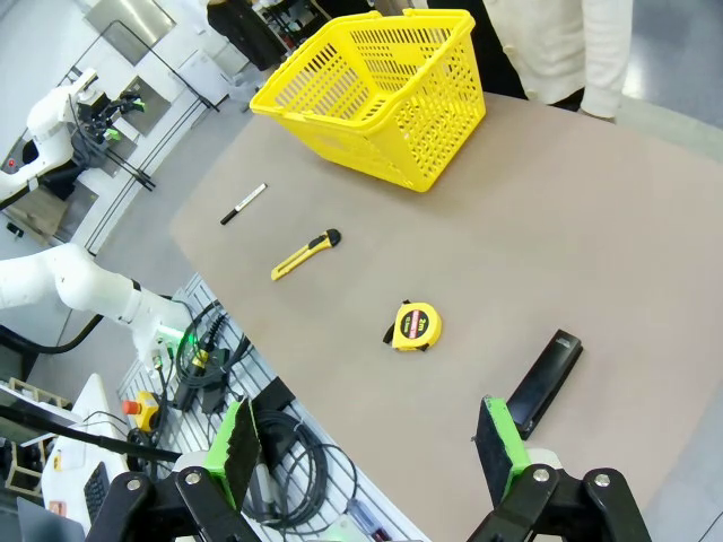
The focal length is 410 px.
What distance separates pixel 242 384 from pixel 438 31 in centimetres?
77.6

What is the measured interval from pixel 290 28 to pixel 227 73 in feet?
5.185

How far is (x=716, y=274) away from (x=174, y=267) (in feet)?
9.990

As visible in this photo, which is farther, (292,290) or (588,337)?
(292,290)

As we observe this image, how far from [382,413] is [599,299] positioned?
0.968 ft

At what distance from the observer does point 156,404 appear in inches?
35.81

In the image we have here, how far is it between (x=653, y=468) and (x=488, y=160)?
47.4 centimetres

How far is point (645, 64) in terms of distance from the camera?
1.511m

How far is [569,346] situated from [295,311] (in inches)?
16.56

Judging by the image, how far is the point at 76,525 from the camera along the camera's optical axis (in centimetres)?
79.7

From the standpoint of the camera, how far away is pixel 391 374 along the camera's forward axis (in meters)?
0.512

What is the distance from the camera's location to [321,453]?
0.668 meters

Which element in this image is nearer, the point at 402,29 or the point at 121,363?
the point at 402,29

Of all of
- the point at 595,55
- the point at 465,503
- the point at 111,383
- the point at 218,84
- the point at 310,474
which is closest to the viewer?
the point at 465,503

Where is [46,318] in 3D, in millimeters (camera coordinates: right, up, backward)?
(-3546, -438, -3651)

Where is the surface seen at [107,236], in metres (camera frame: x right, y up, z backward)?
(-2.879, 0.495, -4.032)

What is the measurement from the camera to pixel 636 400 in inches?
13.57

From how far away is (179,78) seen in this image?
377.0cm

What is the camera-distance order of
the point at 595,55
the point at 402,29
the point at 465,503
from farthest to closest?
the point at 402,29 > the point at 595,55 > the point at 465,503

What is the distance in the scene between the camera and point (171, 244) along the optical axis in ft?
9.886

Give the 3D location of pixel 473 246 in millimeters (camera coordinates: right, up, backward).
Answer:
(150, 45, -533)

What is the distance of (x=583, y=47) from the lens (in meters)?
0.571

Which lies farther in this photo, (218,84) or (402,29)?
(218,84)
